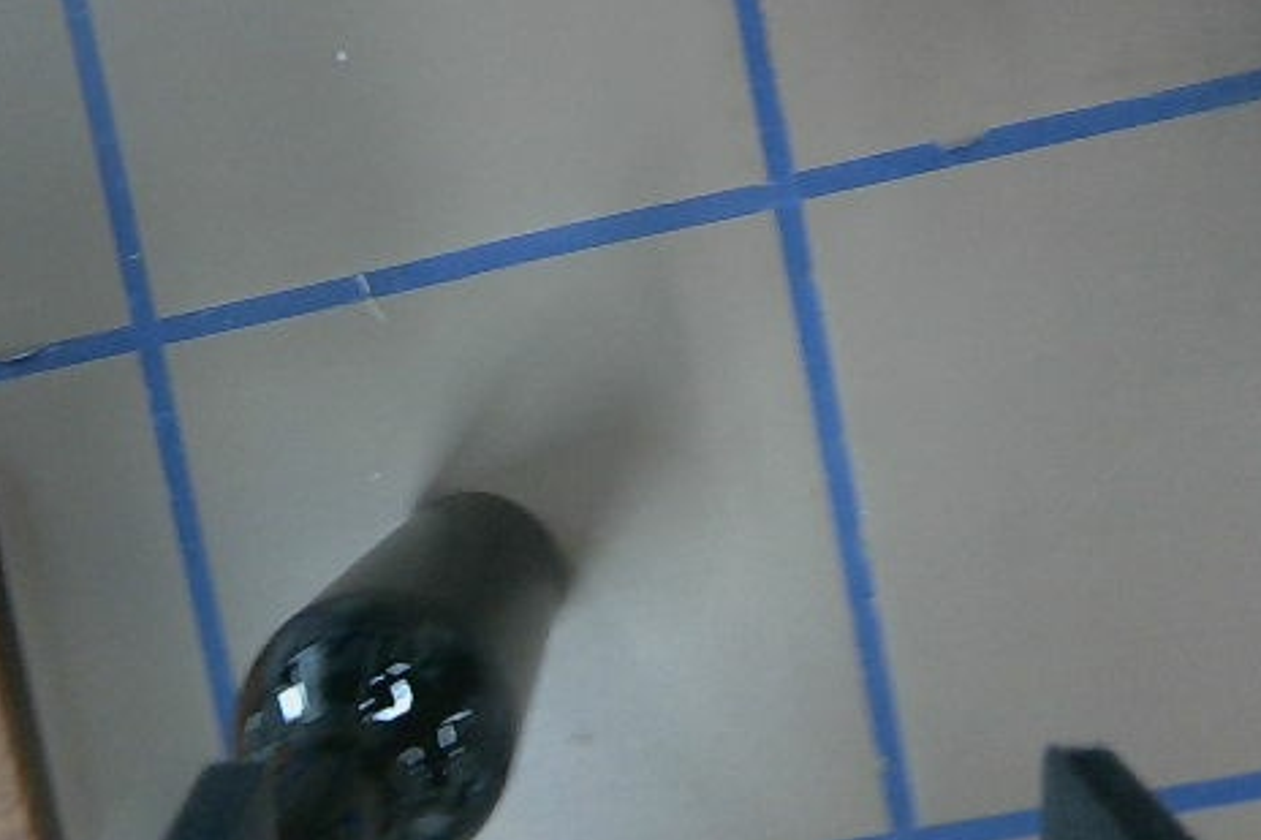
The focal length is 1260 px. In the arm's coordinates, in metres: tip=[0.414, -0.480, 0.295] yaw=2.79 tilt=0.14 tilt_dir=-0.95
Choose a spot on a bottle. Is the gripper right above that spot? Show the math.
Bottle: at (400, 686)
Going straight down, the gripper lands at: (690, 469)
Error right in the image ≈ -0.066 m
Error up in the image ≈ -0.031 m
Image right, in the arm's axes = (cos(yaw), sin(yaw)) = (cos(2.79), sin(2.79)) = (-0.939, 0.344)
Image up, in the arm's axes = (-sin(yaw), cos(yaw)) = (-0.344, -0.939)
Move = error right * image right + error up * image up = -0.066 * (-0.939, 0.344) + (-0.031) * (-0.344, -0.939) = (0.073, 0.006) m
Target = tip + move = (0.414, -0.480) + (0.073, 0.006) = (0.487, -0.474) m
Length of the move = sqrt(0.073^2 + 0.006^2) = 0.073 m
Lined up (within 0.02 m)? 0.073 >= 0.02, so no
